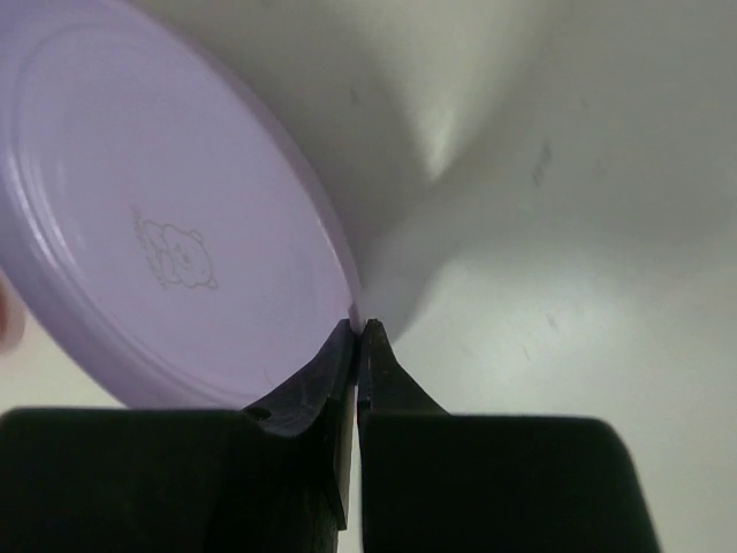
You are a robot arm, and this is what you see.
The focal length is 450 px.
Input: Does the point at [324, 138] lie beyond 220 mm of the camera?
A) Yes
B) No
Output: B
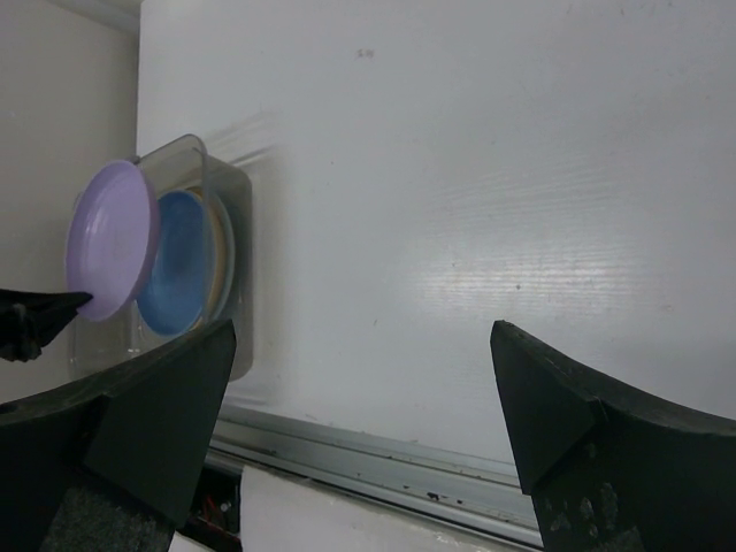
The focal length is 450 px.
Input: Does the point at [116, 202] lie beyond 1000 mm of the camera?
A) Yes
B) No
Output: B
